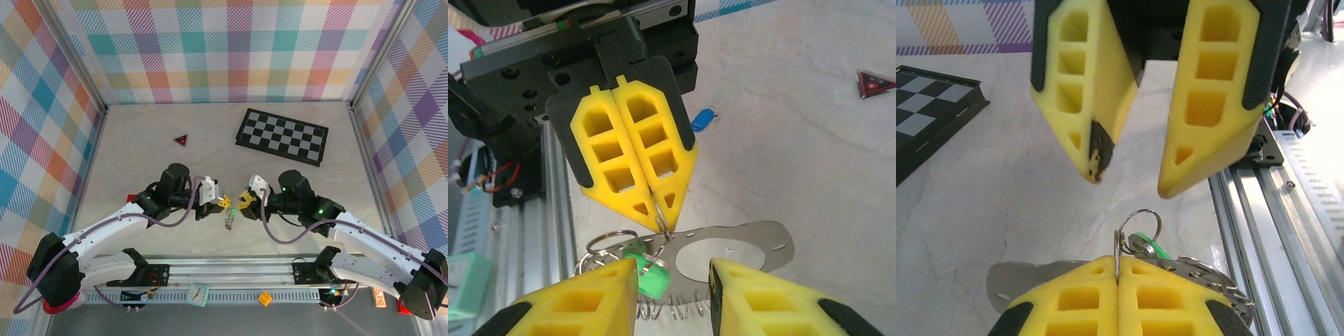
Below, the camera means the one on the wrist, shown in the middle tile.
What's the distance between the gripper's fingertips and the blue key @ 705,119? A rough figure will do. 35 centimeters
